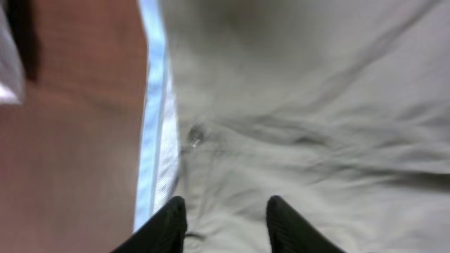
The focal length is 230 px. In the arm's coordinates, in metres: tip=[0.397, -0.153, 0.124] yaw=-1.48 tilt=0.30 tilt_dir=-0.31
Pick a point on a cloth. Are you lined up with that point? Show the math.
Cloth: at (311, 78)
Spot straight below the gripper: (208, 135)
Gap right in the picture ≈ 0.105 m
Gap up in the picture ≈ 0.059 m
Picture right, in the arm's axes = (cos(yaw), sin(yaw)) = (cos(-1.48), sin(-1.48)) = (0.091, -0.996)
Picture up, in the arm's axes = (-sin(yaw), cos(yaw)) = (0.996, 0.091)
Move = gap right × picture right + gap up × picture up = 0.105 × (0.091, -0.996) + 0.059 × (0.996, 0.091) = (0.068, -0.099) m
New position = tip + move = (0.397, -0.153) + (0.068, -0.099) = (0.465, -0.252) m
Length of the move = √(0.068² + (-0.099)²) = 0.120 m
Lined up (within 0.02 m)? 0.120 ≥ 0.02, so no
